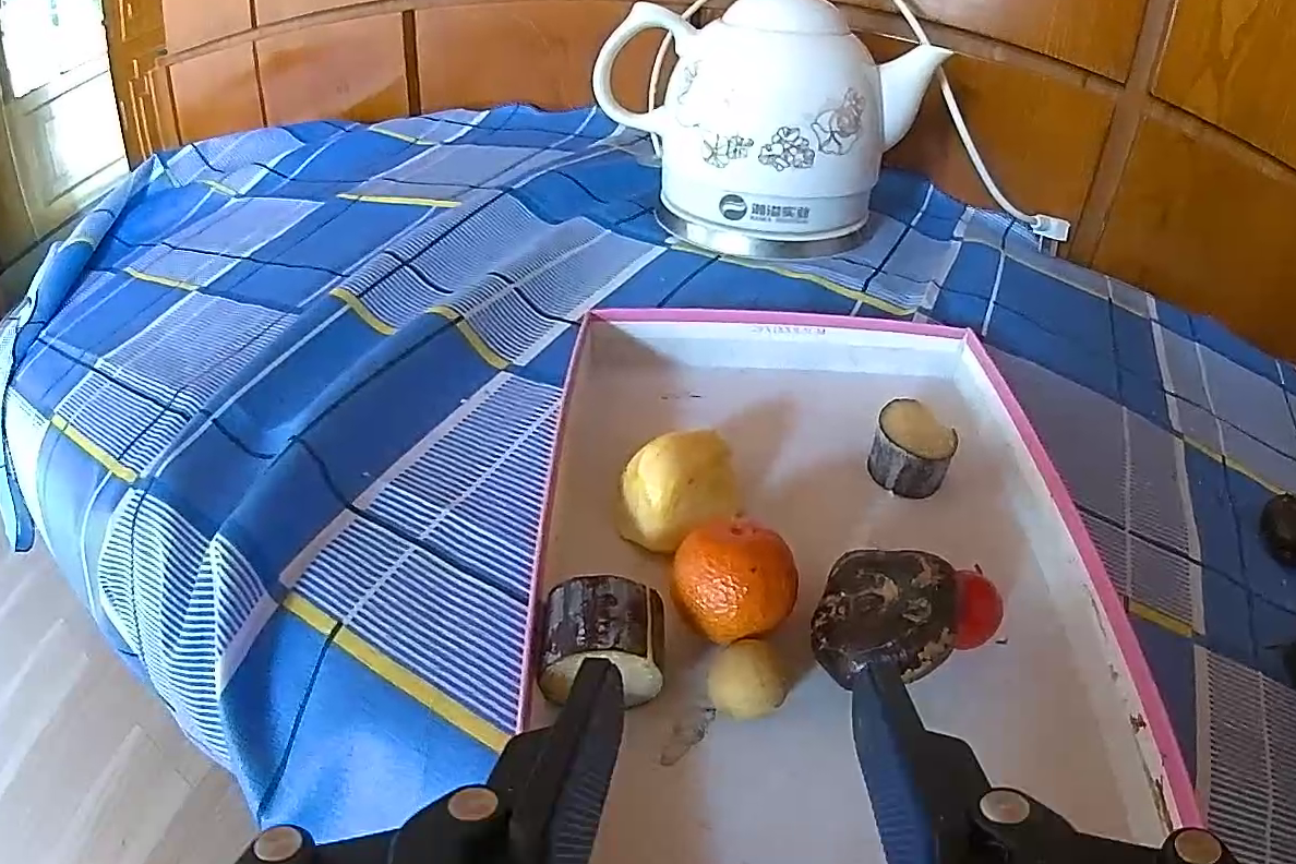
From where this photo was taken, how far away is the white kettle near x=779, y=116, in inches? 13.6
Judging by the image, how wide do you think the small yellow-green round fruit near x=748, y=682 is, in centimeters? 2.2
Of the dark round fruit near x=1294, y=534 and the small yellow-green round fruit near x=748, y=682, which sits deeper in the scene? dark round fruit
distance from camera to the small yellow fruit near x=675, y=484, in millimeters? 222
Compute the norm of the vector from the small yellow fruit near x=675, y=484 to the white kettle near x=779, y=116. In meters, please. 0.256
